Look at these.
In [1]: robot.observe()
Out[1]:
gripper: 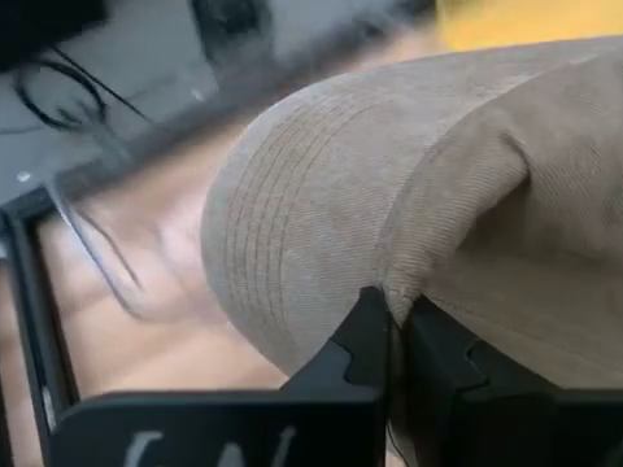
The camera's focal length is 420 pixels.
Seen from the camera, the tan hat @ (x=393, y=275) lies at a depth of 9.5 cm.
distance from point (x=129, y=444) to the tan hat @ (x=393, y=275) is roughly 6.7 cm
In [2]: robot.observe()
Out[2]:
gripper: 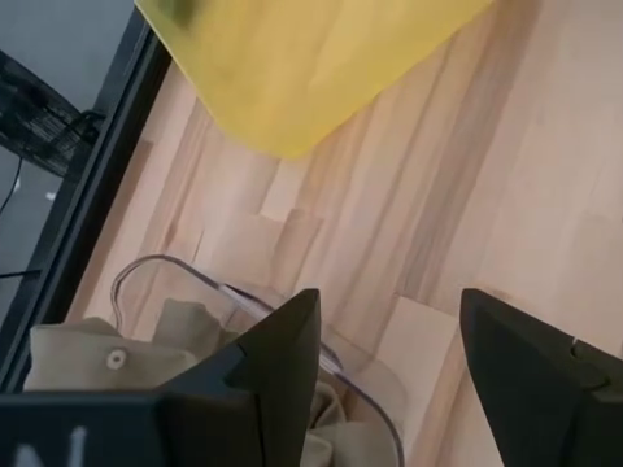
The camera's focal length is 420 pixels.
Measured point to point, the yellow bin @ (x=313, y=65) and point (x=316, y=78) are 1.1 cm apart.
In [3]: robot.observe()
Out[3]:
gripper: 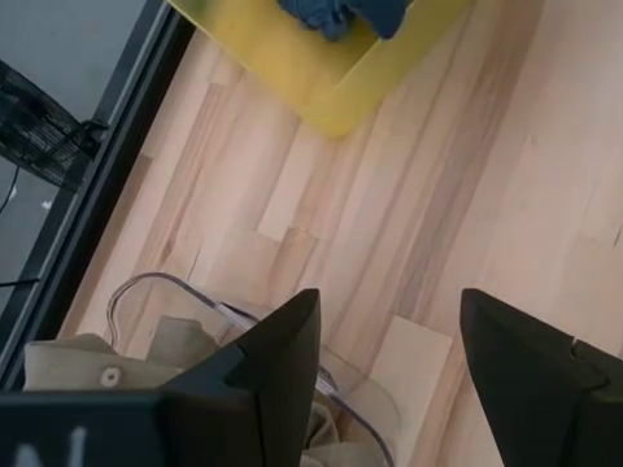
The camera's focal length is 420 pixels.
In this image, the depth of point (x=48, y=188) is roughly 155.8 cm.
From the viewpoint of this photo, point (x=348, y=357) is 28.2 cm away.
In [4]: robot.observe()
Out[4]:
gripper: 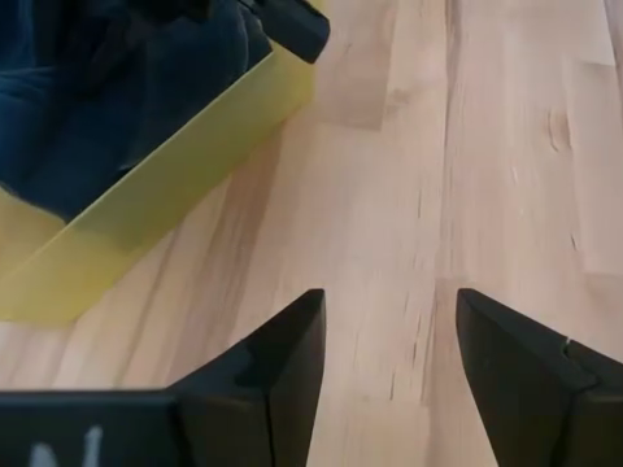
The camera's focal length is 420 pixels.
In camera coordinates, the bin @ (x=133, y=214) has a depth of 22.9 cm.
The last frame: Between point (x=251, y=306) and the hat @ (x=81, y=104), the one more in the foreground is the hat @ (x=81, y=104).
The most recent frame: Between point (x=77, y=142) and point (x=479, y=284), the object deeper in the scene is point (x=479, y=284).
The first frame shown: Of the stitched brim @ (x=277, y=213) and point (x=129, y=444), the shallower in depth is point (x=129, y=444).
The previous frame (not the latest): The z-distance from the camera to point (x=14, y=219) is 158.0 cm.
